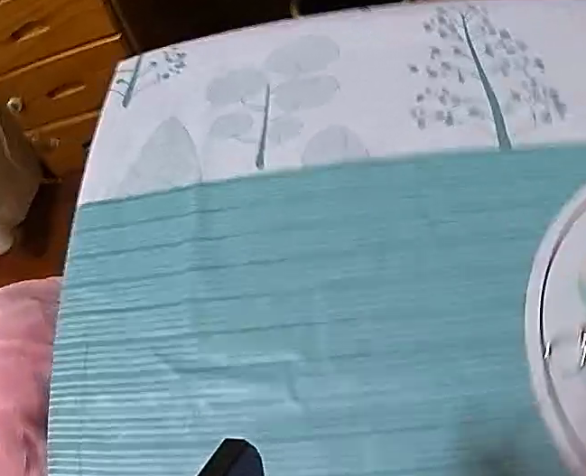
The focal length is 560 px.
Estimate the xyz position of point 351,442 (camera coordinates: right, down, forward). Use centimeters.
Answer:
(2.1, 8.1, 21.2)

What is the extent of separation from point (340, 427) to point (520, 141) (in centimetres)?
17.0

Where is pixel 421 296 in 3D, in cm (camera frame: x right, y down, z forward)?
(5.6, 2.6, 23.7)

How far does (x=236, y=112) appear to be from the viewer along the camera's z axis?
0.323 m

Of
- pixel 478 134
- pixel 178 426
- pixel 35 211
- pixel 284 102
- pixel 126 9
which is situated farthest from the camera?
pixel 35 211

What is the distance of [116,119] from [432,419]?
0.885 feet

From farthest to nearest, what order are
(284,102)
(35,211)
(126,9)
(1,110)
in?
(35,211) > (1,110) > (126,9) > (284,102)

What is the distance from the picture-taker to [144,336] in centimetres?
26.2

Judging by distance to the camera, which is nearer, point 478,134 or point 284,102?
point 478,134

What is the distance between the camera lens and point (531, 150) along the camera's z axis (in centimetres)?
26.4

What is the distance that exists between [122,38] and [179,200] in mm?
731

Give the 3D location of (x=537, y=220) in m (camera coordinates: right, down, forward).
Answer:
(0.113, -0.009, 0.242)

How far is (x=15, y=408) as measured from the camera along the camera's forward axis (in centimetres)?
43.4

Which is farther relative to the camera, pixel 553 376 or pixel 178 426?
pixel 178 426

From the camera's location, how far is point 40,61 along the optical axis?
0.923 meters

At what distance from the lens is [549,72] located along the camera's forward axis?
11.43 inches

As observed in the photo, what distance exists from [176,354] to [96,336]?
1.96 inches

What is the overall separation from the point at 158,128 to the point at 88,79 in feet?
2.452

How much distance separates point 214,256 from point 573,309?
171 millimetres

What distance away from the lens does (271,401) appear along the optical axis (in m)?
0.229

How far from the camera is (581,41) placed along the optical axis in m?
0.300

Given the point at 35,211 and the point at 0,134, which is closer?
the point at 0,134

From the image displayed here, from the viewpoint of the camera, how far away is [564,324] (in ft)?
0.700
